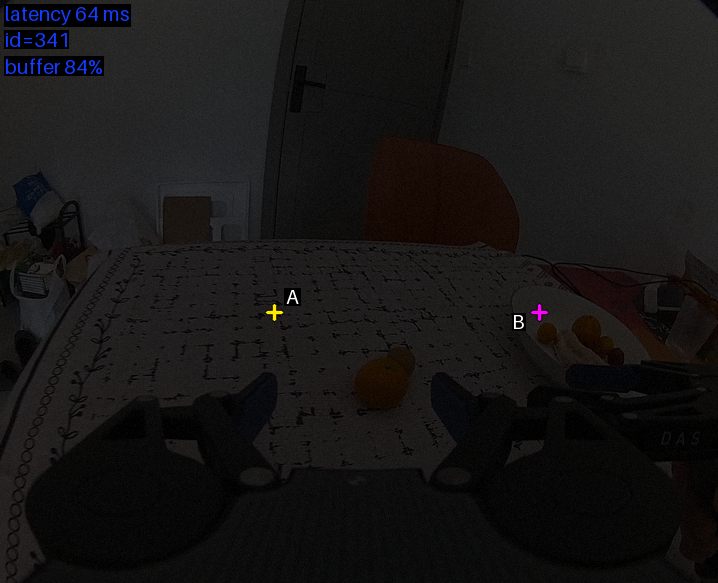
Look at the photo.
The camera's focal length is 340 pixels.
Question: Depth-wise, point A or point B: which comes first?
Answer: point A

